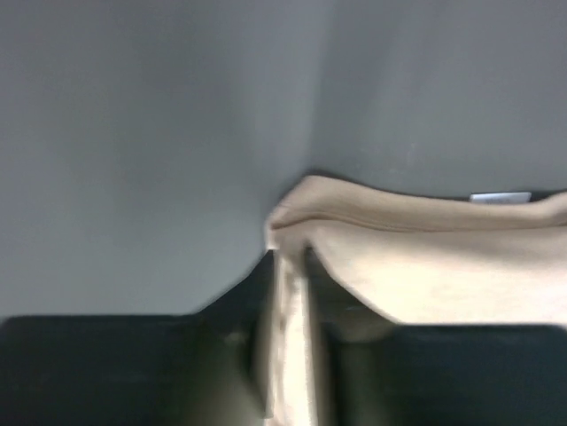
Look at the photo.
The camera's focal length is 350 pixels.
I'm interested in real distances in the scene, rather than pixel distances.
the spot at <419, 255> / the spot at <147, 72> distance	13.9 centimetres
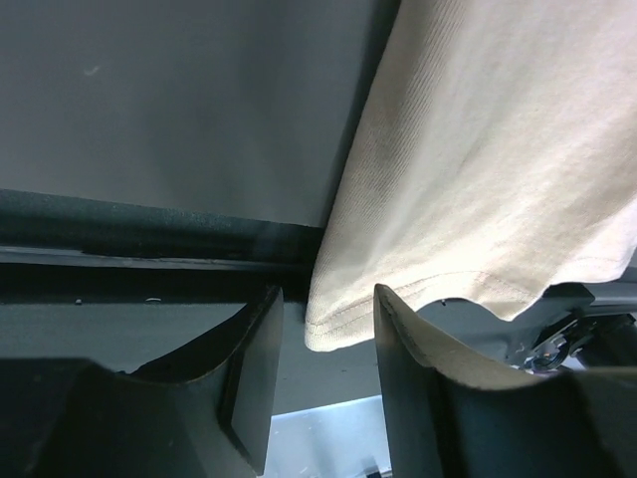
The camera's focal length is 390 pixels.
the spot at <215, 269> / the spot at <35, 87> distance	8.4 centimetres
